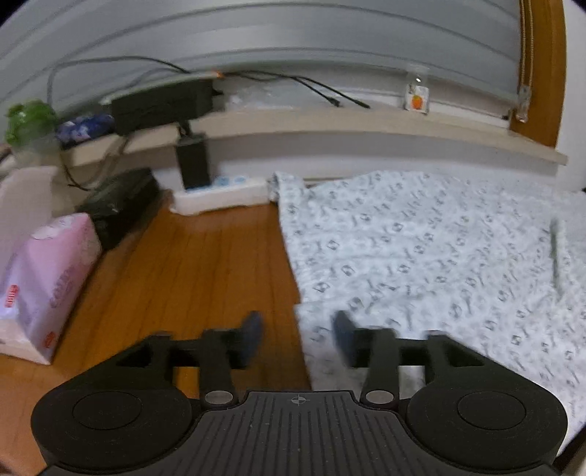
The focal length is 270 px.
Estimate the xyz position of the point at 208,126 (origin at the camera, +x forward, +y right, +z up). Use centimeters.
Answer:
(31.7, -11.8, 16.0)

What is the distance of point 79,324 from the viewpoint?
18.2 cm

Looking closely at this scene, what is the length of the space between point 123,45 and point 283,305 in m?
0.484

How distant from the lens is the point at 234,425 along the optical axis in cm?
4.7

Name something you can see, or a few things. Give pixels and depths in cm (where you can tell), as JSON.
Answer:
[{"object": "black box", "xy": [121, 204], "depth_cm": 26.1}, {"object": "white power strip", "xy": [219, 193], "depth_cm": 32.7}, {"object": "pink tissue pack", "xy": [48, 282]}, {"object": "wooden table", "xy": [190, 271], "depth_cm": 24.5}]

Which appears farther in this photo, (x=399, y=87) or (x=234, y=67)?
(x=399, y=87)

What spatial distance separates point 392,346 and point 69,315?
0.268 metres

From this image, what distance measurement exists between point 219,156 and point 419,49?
39.7 cm

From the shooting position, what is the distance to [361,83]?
40.8 centimetres

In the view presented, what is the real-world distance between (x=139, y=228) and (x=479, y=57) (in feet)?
2.197

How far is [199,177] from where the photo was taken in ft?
1.045

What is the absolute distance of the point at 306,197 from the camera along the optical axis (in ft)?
1.016

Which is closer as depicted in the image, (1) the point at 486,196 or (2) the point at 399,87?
(1) the point at 486,196

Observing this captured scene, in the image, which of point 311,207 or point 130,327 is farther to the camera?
point 311,207

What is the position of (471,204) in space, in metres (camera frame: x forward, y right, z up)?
(0.335, 0.246, 0.065)

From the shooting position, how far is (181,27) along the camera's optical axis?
0.298 metres

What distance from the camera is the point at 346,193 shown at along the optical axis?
350 millimetres

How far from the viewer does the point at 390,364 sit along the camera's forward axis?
0.240ft
